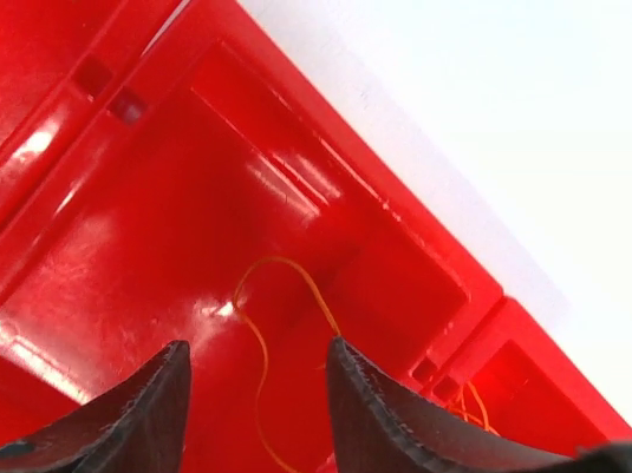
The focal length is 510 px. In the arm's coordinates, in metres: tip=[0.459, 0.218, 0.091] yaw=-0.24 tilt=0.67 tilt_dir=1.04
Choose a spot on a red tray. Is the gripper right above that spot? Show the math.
Red tray: pixel (43, 162)
Spot straight below the gripper: (223, 291)
Offset right in the image ≈ -0.052 m
Offset up in the image ≈ 0.053 m
Image right, in the arm's axes = (cos(yaw), sin(yaw)) = (cos(-0.24), sin(-0.24)) = (0.971, -0.238)
Image up, in the arm's axes = (-sin(yaw), cos(yaw)) = (0.238, 0.971)
Move = offset right · image right + offset up · image up = -0.052 · (0.971, -0.238) + 0.053 · (0.238, 0.971) = (-0.038, 0.064) m
New position = tip + move = (0.459, 0.218) + (-0.038, 0.064) = (0.421, 0.282) m
Length of the move = √((-0.038)² + 0.064²) = 0.074 m
Lined up (within 0.02 m)? 0.074 ≥ 0.02, so no
